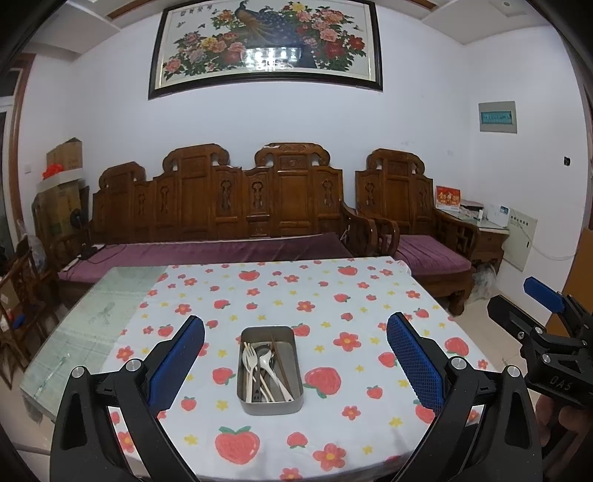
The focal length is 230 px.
Quick one: depth of point (195, 392) (m)?
Answer: 0.38
Depth to point (160, 97), please. (in m)
Answer: 1.20
Find the distance between point (138, 216) and point (321, 135). (in m)
Answer: 1.49
Estimate how far point (160, 97) lies from point (403, 70) in the physical scene. (in m)
Answer: 1.93
does point (138, 216) sit further than 2.1m away from the lens
Reply YES or NO.
Answer: NO
How far away does point (214, 197) sit from the point where this was shot (m)?
Answer: 1.48
